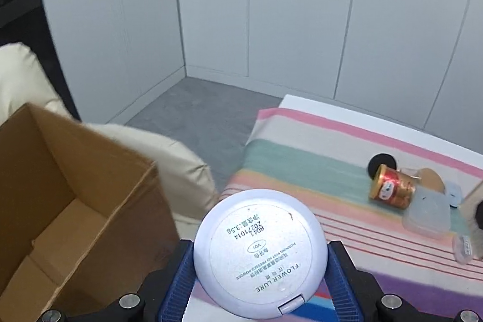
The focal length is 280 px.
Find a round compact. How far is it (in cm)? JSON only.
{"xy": [261, 251], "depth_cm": 10.9}
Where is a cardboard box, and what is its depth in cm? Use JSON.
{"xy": [53, 217], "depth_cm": 40.2}
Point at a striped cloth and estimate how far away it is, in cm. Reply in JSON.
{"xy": [309, 157], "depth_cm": 48.3}
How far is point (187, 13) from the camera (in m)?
1.29
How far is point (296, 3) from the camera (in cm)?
104.4
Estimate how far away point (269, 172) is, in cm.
45.5
